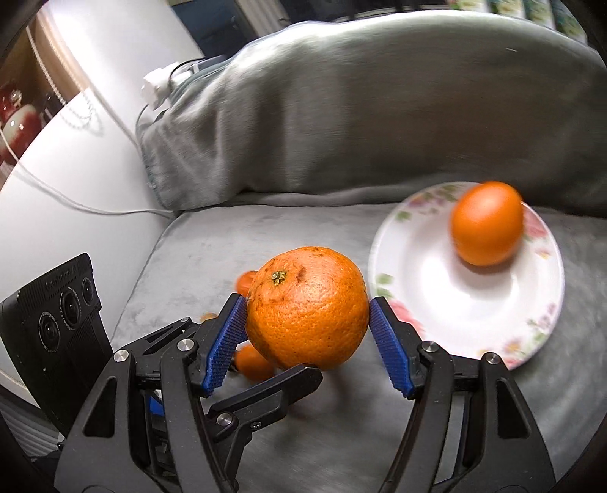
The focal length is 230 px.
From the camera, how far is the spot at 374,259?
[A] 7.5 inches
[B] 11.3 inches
A
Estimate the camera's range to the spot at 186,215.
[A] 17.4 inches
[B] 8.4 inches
A
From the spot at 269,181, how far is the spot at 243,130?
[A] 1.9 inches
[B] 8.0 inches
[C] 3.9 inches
C
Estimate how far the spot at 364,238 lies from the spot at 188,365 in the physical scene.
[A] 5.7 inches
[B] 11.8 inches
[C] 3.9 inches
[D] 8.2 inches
D
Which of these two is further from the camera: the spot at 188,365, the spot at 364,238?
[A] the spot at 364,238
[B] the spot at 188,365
A
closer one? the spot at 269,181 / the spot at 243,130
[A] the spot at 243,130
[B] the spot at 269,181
A
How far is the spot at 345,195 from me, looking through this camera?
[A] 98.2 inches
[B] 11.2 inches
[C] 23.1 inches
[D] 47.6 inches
B
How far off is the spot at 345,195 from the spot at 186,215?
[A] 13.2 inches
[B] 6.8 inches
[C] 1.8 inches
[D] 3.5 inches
A
